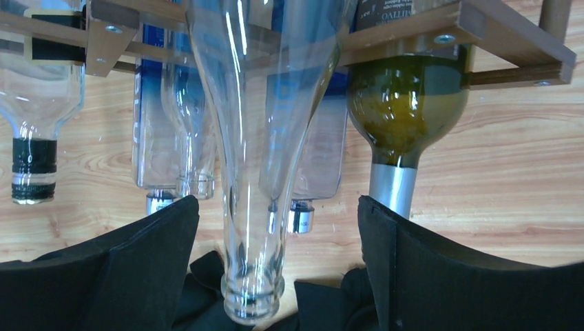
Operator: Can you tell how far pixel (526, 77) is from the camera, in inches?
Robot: 6.7 inches
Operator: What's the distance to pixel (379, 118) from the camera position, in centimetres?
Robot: 18.1 centimetres
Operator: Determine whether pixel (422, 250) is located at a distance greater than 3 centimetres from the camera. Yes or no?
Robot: yes
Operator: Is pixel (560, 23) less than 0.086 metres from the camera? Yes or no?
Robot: no
